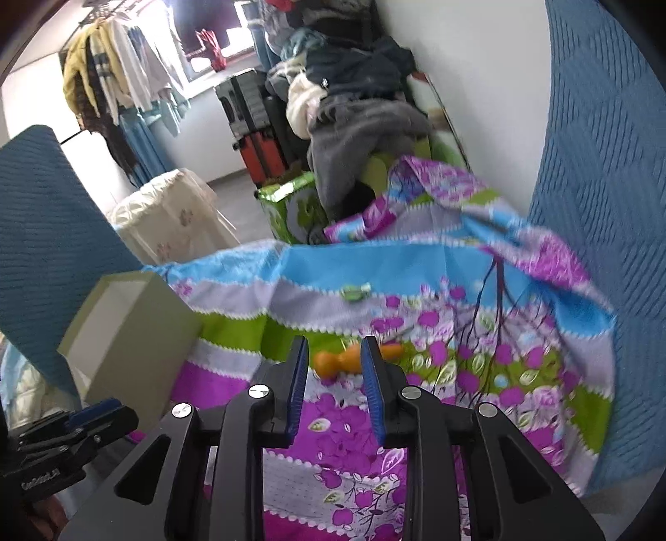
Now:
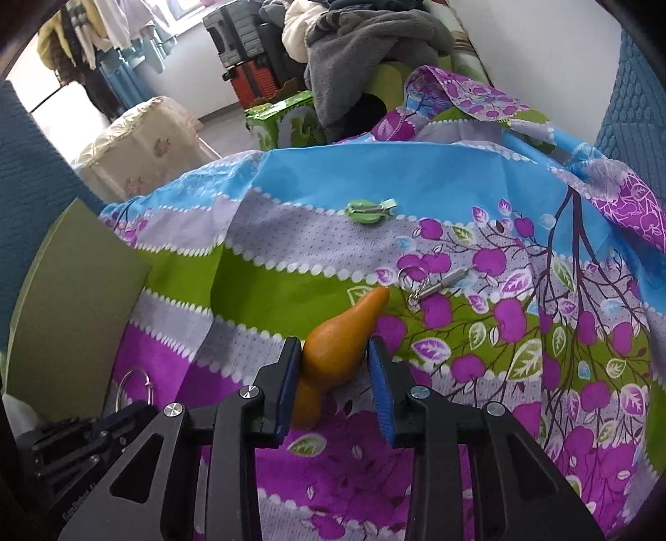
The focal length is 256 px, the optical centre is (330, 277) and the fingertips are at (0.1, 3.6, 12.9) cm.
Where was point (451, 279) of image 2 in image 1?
[403, 331]
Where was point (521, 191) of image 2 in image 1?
[457, 267]
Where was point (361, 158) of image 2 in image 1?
[350, 254]
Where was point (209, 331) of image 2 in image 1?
[258, 365]
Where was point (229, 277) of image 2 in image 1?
[270, 334]
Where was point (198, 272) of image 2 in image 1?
[246, 329]
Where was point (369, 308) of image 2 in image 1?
[354, 350]
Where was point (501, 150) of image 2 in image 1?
[445, 240]
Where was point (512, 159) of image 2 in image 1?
[452, 246]
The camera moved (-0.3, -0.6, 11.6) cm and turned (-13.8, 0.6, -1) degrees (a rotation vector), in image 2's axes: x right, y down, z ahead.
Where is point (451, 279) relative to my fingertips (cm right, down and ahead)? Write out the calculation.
In image 1: (403, 331)
Lens distortion: too large to triangulate
Estimated depth ≈ 14.5 cm
Right of the camera ≈ 7.4 cm
Down from the camera ≈ 0.1 cm
From the fingertips = (right, down, depth) - fingertips = (7.4, 0.1, 14.5) - (0.1, 3.6, 12.9) = (7.3, -3.5, 1.6) cm
Between the fingers? no
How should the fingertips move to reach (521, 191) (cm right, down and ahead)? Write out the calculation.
In image 1: (457, 267)
Lens distortion: too large to triangulate
Estimated depth ≈ 15.1 cm
Right of the camera ≈ 15.0 cm
Down from the camera ≈ -6.8 cm
From the fingertips = (right, down, depth) - fingertips = (15.0, -6.8, 15.1) - (0.1, 3.6, 12.9) = (14.9, -10.4, 2.2) cm
Between the fingers? no
